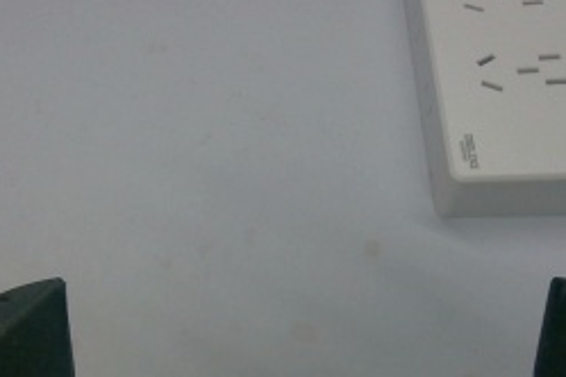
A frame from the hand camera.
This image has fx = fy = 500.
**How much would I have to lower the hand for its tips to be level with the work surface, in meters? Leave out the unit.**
0.067

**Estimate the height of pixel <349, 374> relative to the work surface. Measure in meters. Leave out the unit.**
0.000

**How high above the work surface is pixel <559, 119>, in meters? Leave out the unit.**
0.025

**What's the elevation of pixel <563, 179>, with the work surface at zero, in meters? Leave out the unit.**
0.022

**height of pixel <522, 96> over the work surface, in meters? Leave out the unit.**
0.025

